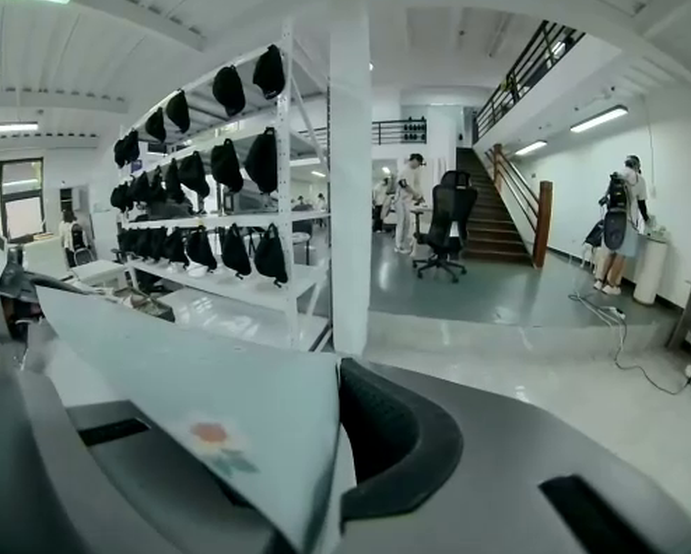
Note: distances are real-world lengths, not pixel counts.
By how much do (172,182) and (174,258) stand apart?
0.452 m

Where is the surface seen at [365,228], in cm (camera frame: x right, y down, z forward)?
(13.0, -30.7, 132.5)

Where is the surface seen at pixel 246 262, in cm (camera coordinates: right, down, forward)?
(-47.9, -6.6, 97.4)

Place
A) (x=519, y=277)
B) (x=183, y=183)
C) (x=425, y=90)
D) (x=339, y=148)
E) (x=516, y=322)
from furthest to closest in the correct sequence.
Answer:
1. (x=425, y=90)
2. (x=519, y=277)
3. (x=516, y=322)
4. (x=339, y=148)
5. (x=183, y=183)

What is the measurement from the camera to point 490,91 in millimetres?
3994

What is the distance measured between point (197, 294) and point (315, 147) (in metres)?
1.999

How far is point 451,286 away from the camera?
2003 millimetres

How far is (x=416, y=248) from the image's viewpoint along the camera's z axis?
10.131 feet

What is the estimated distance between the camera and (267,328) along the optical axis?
5.056ft

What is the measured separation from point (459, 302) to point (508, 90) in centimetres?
471.9

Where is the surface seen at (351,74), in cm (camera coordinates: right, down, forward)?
(4.2, -121.7, 95.8)

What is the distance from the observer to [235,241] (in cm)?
92.5

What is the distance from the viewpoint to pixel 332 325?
5.425ft

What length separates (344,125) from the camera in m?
1.075

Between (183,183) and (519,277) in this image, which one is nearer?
(183,183)

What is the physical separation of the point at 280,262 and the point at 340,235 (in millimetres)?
527

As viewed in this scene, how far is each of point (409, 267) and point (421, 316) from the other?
1147 mm

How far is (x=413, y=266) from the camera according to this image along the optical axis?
256.2 cm

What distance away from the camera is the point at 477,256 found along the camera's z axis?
291.5cm

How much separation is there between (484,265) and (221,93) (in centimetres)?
323.1

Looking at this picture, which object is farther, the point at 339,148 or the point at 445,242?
the point at 445,242

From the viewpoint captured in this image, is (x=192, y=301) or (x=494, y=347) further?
(x=192, y=301)

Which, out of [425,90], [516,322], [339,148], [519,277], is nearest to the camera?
[339,148]
